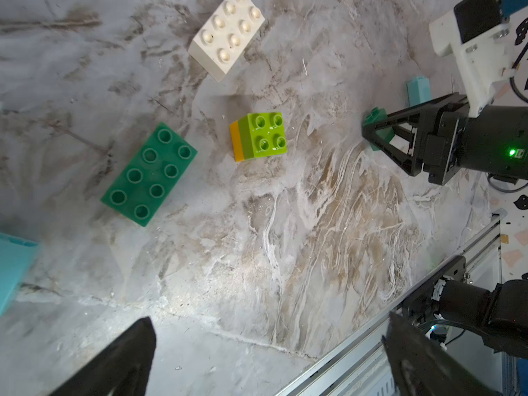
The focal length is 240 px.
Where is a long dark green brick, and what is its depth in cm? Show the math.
Location: (148, 174)
Edge pixels: (122, 214), (178, 135)
Size in the image = sqrt((178 - 122)**2 + (214 - 135)**2) = 97 px
Real size ~ 6.3 cm
Depth = focal length * real size / size in the image = 240 * 6.3 / 97 = 15.6 cm
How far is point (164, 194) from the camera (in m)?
0.166
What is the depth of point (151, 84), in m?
0.178
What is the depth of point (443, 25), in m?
0.207
